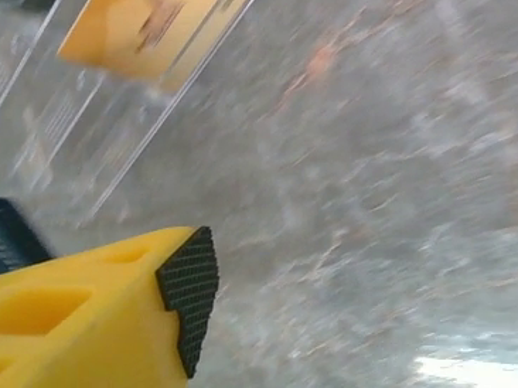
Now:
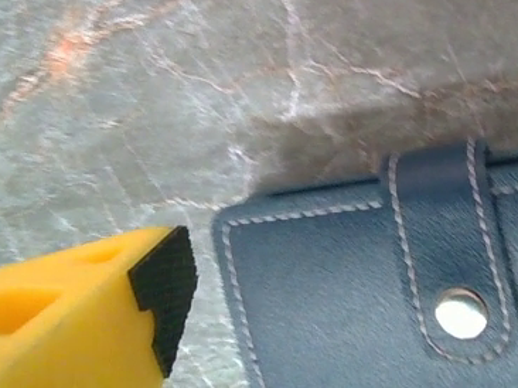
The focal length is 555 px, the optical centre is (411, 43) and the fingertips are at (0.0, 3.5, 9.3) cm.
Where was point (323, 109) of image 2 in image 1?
[474, 85]
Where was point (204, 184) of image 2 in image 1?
[400, 141]
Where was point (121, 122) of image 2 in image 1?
[349, 103]
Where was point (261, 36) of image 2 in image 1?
[434, 40]
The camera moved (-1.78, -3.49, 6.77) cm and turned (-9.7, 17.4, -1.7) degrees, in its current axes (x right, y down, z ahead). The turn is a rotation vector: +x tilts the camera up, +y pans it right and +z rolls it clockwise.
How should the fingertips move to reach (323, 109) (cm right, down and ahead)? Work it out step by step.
In image 1: (474, 85)
Lens distortion: small
With the camera's turn undone = (474, 85) rotated by (9.7, -17.4, 1.7) degrees = (304, -11)
Disparity in y = -11 - 109 = -120 px
Pixels from centre = -11 - 43 = -54 px
Depth = (focal length * move down - pixels from centre * move ahead) / disparity = (555 * (-3.49) - (-54) * 6.77) / (-120) = (-1936.95 - (-365.58)) / (-120) = -1571.37 / (-120) = 13.1 cm
Right of the camera = (x - centre x) * depth / focal length = (323 - 411) * 13.1 / 555 = -2.1 cm
Down from the camera = (y - centre y) * depth / focal length = (109 - 43) * 13.1 / 555 = 1.6 cm
Offset = (right, down, depth) - fingertips = (-2.1, 1.6, 13.1) - (0.0, 3.5, 9.3) = (-2.1, -1.9, 3.8) cm
Would closing now pinch that exact spot? no
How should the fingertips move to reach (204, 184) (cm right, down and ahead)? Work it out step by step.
In image 1: (400, 141)
Lens distortion: small
With the camera's turn undone = (400, 141) rotated by (9.7, -17.4, 1.7) degrees = (224, 45)
Disparity in y = 45 - 184 = -139 px
Pixels from centre = 45 - 43 = 2 px
Depth = (focal length * move down - pixels from centre * move ahead) / disparity = (555 * (-3.49) - 2 * 6.77) / (-139) = (-1936.95 - 13.54) / (-139) = -1950.49 / (-139) = 14.0 cm
Right of the camera = (x - centre x) * depth / focal length = (204 - 411) * 14.0 / 555 = -5.2 cm
Down from the camera = (y - centre y) * depth / focal length = (184 - 43) * 14.0 / 555 = 3.6 cm
Offset = (right, down, depth) - fingertips = (-5.2, 3.6, 14.0) - (0.0, 3.5, 9.3) = (-5.2, 0.1, 4.7) cm
Would closing now pinch that exact spot? no
